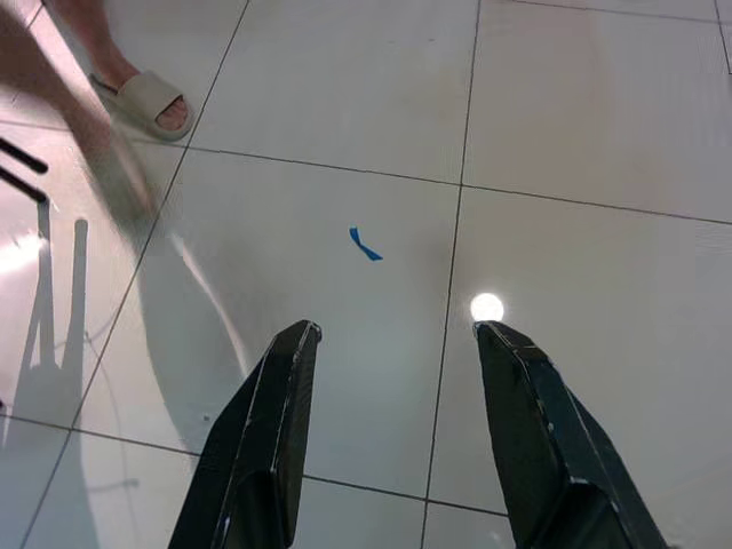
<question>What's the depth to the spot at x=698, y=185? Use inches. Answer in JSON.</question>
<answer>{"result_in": 35}</answer>
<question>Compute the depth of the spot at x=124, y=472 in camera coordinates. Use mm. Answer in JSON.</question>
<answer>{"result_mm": 745}</answer>
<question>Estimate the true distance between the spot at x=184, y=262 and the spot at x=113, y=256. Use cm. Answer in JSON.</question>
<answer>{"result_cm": 14}</answer>
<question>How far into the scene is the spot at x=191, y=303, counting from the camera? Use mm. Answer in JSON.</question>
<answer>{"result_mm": 818}</answer>
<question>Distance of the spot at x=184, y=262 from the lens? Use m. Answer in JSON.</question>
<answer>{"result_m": 0.85}</answer>
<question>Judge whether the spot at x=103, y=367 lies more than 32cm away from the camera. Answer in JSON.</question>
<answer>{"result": true}</answer>
